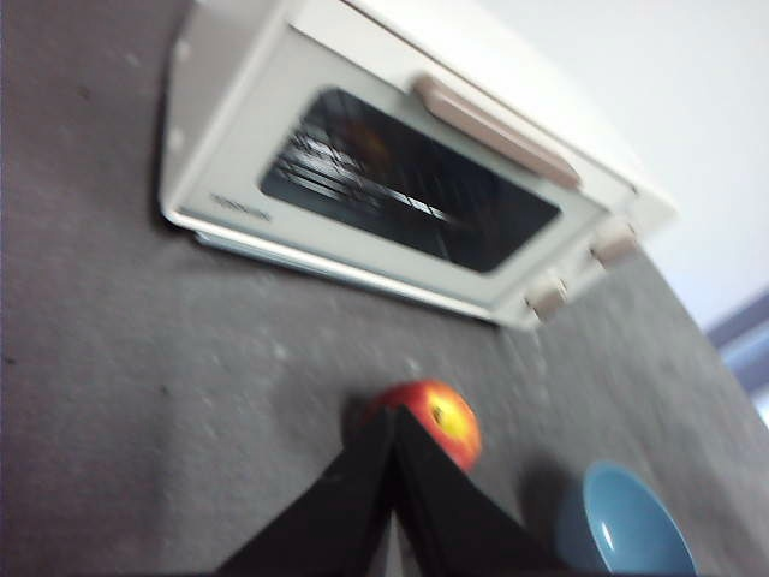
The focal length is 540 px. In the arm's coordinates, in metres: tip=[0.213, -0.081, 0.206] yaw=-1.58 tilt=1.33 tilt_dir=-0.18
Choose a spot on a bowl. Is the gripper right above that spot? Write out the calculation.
Bowl: at (625, 528)
Going straight down, the gripper lands: below the picture
Error right in the picture ≈ 0.345 m
Error up in the picture ≈ 0.161 m
Picture right, in the arm's axes = (cos(yaw), sin(yaw)) = (cos(-1.58), sin(-1.58)) = (-0.009, -1.000)
Picture up, in the arm's axes = (-sin(yaw), cos(yaw)) = (1.000, -0.009)
Move = error right × picture right + error up × picture up = 0.345 × (-0.009, -1.000) + 0.161 × (1.000, -0.009) = (0.158, -0.346) m
Goal = tip + move = (0.213, -0.081) + (0.158, -0.346) = (0.371, -0.427) m
Distance to move = √(0.158² + (-0.346)²) = 0.380 m
Lined up (within 0.02 m)? 0.380 ≥ 0.02, so no
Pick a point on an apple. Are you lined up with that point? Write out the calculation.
Apple: at (440, 421)
Going straight down, the gripper lands: below the picture
Error right in the picture ≈ 0.118 m
Error up in the picture ≈ 0.139 m
Picture right, in the arm's axes = (cos(yaw), sin(yaw)) = (cos(-1.58), sin(-1.58)) = (-0.009, -1.000)
Picture up, in the arm's axes = (-sin(yaw), cos(yaw)) = (1.000, -0.009)
Move = error right × picture right + error up × picture up = 0.118 × (-0.009, -1.000) + 0.139 × (1.000, -0.009) = (0.138, -0.119) m
Goal = tip + move = (0.213, -0.081) + (0.138, -0.119) = (0.351, -0.200) m
Distance to move = √(0.138² + (-0.119)²) = 0.182 m
Lined up (within 0.02 m)? 0.182 ≥ 0.02, so no
